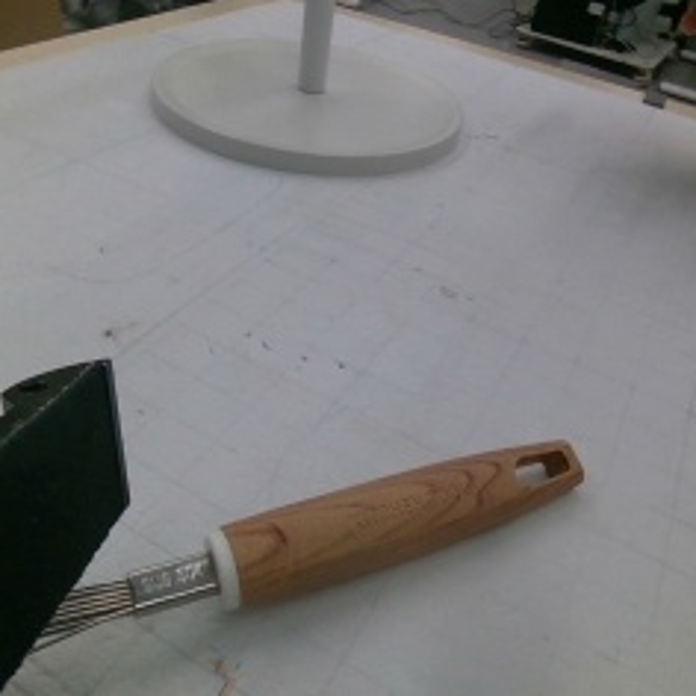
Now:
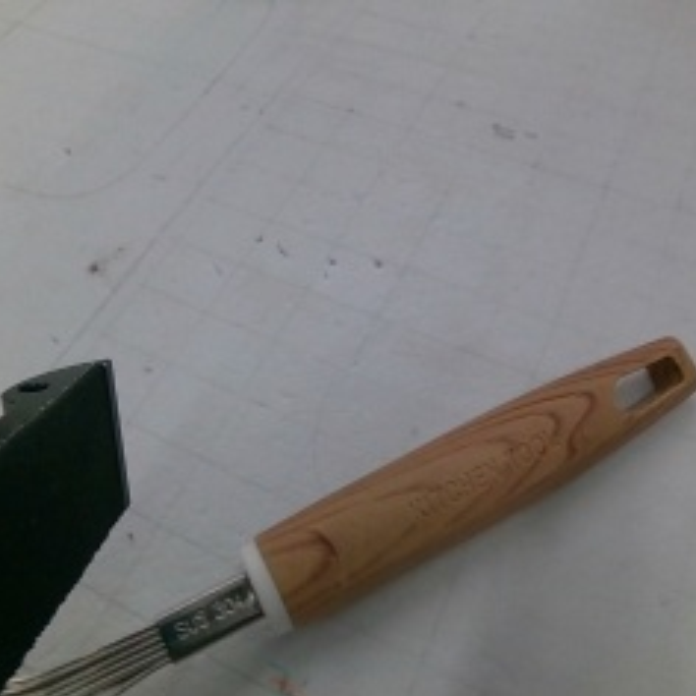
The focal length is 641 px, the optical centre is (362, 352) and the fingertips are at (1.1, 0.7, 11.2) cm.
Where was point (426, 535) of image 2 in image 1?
[359, 543]
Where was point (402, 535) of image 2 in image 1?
[341, 538]
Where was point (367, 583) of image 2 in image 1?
[306, 578]
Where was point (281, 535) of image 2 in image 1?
[244, 524]
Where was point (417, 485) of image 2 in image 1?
[357, 503]
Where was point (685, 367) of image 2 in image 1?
[572, 461]
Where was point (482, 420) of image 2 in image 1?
[412, 472]
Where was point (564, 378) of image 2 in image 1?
[478, 455]
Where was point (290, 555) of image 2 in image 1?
[249, 538]
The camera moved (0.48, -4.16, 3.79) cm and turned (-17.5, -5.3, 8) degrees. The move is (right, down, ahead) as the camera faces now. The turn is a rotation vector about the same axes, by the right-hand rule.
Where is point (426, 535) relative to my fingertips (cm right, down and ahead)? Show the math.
In image 1: (359, 543)
Lens distortion: small
With the camera's turn undone = (359, 543) rotated by (17.5, 5.3, -8) degrees = (430, 337)
Parallax in y = 337 - 535 = -198 px
Pixels from centre = 337 - 352 = -15 px
Depth = (focal length · move down - pixels from centre · move ahead) / parallax = (641 · (-4.16) - (-15) · 3.79) / (-198) = (-2666.56 - (-56.85)) / (-198) = -2609.71 / (-198) = 13.2 cm
Right of the camera = (x - centre x) · depth / focal length = (426 - 362) · 13.2 / 641 = 1.3 cm
Down from the camera = (y - centre y) · depth / focal length = (535 - 352) · 13.2 / 641 = 3.8 cm
Offset = (right, down, depth) - fingertips = (1.3, 3.8, 13.2) - (1.1, 0.7, 11.2) = (0.2, 3.1, 2.0) cm
If I closed now, would that point be between the fingertips? no
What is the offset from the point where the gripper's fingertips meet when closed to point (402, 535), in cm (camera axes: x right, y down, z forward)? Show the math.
In image 1: (341, 538)
Lens distortion: small
With the camera's turn undone = (341, 538) rotated by (17.5, 5.3, -8) degrees = (412, 335)
Parallax in y = 335 - 535 = -200 px
Pixels from centre = 335 - 352 = -17 px
Depth = (focal length · move down - pixels from centre · move ahead) / parallax = (641 · (-4.16) - (-17) · 3.79) / (-200) = (-2666.56 - (-64.43)) / (-200) = -2602.13 / (-200) = 13.0 cm
Right of the camera = (x - centre x) · depth / focal length = (402 - 362) · 13.0 / 641 = 0.8 cm
Down from the camera = (y - centre y) · depth / focal length = (535 - 352) · 13.0 / 641 = 3.7 cm
Offset = (right, down, depth) - fingertips = (0.8, 3.7, 13.0) - (1.1, 0.7, 11.2) = (-0.3, 3.0, 1.8) cm
If I closed now, would that point be between the fingertips? no
